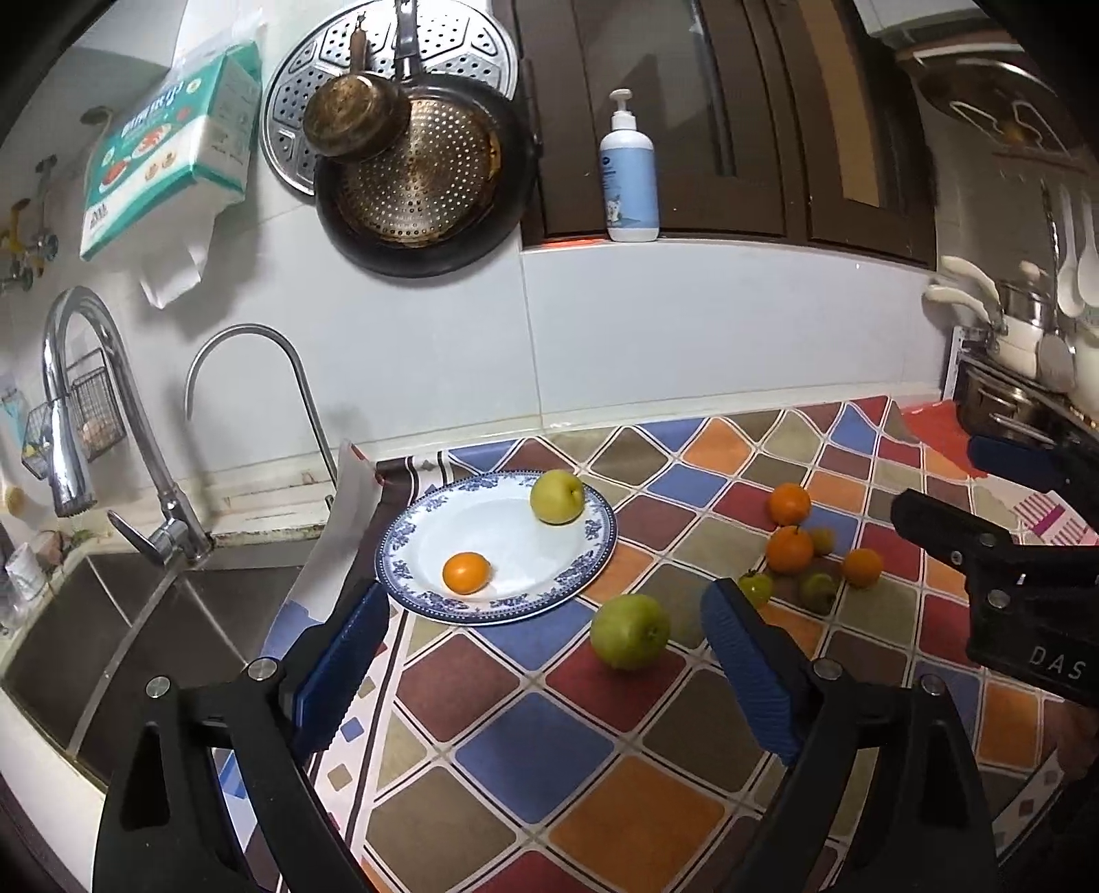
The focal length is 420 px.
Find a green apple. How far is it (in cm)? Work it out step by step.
Position in the image: (557, 497)
Edges: (555, 525), (560, 469)
Apparent span = √((560 − 555)² + (525 − 469)²) = 56 px
Actual span ≈ 5.2 cm
Depth = focal length × actual span ÷ apparent span = 420 × 5.2 ÷ 56 = 39.0 cm
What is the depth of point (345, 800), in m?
0.171
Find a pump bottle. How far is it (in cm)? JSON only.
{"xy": [629, 179], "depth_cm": 37.2}
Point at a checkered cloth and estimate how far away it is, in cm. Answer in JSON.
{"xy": [584, 756], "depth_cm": 19.9}
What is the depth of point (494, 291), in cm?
41.8
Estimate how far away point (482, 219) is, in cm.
34.8
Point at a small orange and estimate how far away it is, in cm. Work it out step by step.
Position in the image: (466, 572)
Edges: (442, 581), (490, 565)
Apparent span = √((490 − 442)² + (581 − 565)²) = 51 px
Actual span ≈ 4.0 cm
Depth = focal length × actual span ÷ apparent span = 420 × 4.0 ÷ 51 = 32.9 cm
